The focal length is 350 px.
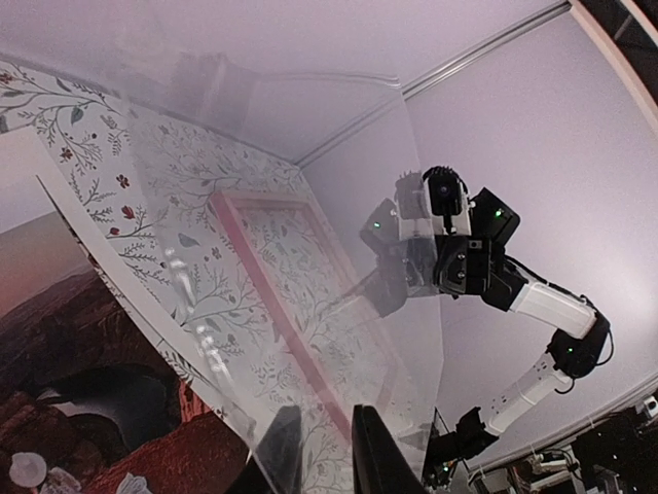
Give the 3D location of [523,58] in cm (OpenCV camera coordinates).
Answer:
(53.3, -49.6, 75.0)

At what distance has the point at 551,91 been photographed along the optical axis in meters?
0.73

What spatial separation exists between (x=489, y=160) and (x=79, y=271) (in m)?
0.86

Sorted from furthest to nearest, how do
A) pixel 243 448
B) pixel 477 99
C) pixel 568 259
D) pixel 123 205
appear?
pixel 477 99 > pixel 568 259 > pixel 123 205 > pixel 243 448

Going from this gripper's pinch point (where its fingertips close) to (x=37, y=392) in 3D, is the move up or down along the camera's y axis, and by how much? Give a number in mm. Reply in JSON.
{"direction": "down", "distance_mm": 41}

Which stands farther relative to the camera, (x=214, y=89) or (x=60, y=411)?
(x=214, y=89)

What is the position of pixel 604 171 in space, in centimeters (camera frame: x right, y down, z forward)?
(72.0, -18.4, 69.6)

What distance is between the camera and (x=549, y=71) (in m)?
0.73

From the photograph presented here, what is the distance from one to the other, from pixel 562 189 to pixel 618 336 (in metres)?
0.43

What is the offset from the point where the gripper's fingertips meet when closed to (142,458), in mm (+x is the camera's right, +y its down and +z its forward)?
(-129, 99, 97)

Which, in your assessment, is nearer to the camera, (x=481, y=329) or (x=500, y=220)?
(x=500, y=220)

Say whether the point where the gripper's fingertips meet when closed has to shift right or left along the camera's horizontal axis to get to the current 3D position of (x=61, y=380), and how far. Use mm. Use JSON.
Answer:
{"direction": "left", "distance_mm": 173}

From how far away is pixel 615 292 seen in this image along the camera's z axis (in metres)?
0.69

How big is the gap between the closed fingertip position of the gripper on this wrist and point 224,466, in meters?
0.22

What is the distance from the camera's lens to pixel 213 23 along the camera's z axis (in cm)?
37.7

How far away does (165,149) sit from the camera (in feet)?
1.36

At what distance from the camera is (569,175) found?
2.401 feet

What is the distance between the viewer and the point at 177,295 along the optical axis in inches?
12.52

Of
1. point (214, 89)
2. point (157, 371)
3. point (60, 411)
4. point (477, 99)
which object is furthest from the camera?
point (477, 99)

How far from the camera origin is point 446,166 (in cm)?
84.0

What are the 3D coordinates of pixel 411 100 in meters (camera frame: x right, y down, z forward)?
(0.228, -0.376, 0.859)

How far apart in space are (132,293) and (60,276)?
6.9cm

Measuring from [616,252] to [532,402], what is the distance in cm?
48.2

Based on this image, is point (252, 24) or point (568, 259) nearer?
point (252, 24)

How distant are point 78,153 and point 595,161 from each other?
103.8 centimetres

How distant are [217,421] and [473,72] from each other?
3.088ft

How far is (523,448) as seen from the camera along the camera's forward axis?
29.61 inches
